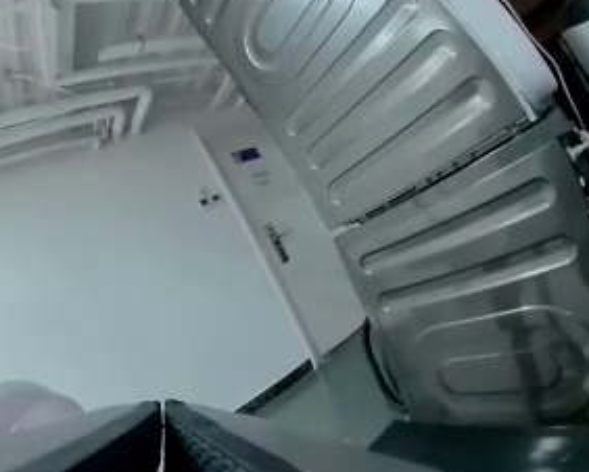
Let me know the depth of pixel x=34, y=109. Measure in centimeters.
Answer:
129.4 cm.
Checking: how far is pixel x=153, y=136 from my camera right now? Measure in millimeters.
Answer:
2182 mm.
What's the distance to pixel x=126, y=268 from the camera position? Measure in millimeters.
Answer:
1753 mm.
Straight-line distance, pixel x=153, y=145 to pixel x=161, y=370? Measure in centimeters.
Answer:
162.7 cm.
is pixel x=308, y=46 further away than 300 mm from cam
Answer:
Yes.
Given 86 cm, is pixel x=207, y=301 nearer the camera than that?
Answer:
No.
